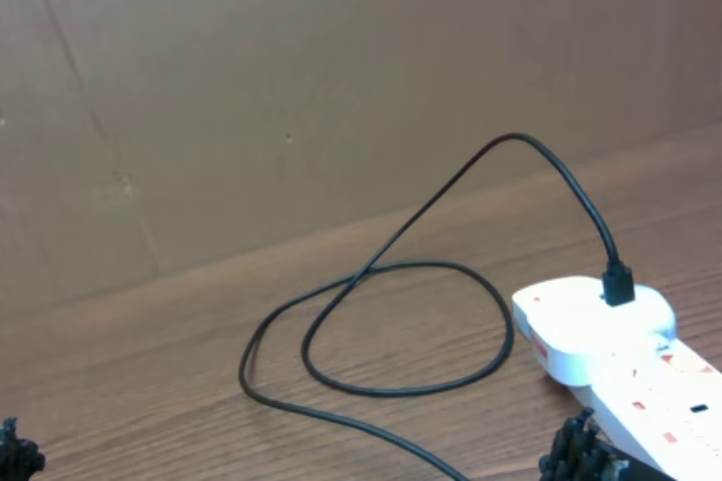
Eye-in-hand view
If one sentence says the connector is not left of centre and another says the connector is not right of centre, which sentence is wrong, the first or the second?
the second
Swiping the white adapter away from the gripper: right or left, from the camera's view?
right
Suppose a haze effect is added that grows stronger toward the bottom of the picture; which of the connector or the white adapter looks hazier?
the white adapter
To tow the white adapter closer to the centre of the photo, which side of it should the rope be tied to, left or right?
left
